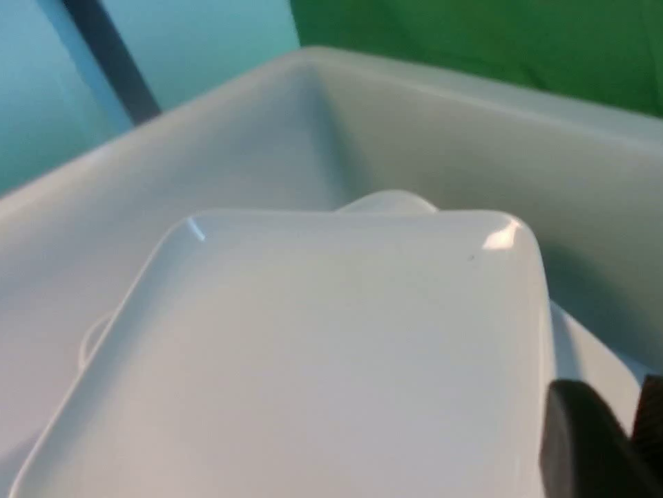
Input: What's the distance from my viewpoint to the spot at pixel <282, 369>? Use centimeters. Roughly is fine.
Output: Somewhere near 36 cm.
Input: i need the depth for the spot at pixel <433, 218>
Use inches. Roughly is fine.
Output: Roughly 16 in from the viewpoint.
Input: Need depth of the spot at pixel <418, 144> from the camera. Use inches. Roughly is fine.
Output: The camera is 16 in from the spot at pixel <418, 144>.
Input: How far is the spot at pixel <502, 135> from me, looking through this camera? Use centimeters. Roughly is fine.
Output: It's 35 cm away.
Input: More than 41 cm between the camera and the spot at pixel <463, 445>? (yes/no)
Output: no
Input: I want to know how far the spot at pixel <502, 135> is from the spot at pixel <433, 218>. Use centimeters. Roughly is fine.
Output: roughly 8 cm
